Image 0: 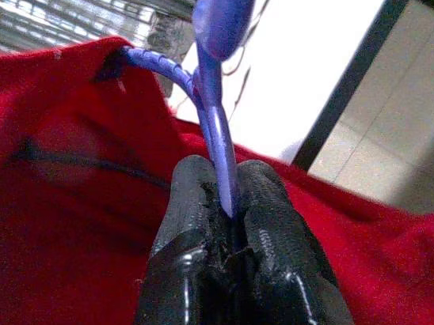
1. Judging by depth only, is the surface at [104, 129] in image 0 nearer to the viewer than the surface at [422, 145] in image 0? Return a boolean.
True
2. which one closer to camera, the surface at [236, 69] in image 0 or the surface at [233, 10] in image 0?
The surface at [233, 10] in image 0
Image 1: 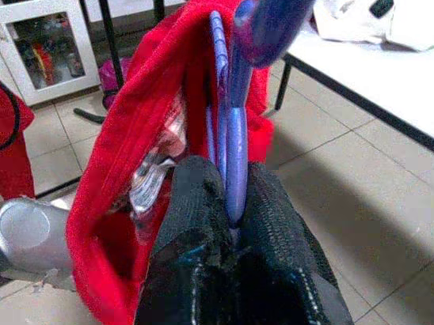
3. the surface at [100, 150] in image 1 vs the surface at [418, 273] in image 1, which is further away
The surface at [418, 273] in image 1
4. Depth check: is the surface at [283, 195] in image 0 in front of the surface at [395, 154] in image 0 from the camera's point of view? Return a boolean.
True
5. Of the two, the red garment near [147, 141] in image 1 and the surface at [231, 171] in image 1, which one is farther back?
The red garment near [147, 141] in image 1
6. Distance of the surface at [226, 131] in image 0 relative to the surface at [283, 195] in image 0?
2.0 cm
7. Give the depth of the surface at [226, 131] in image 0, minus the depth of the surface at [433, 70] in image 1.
-36.4 cm
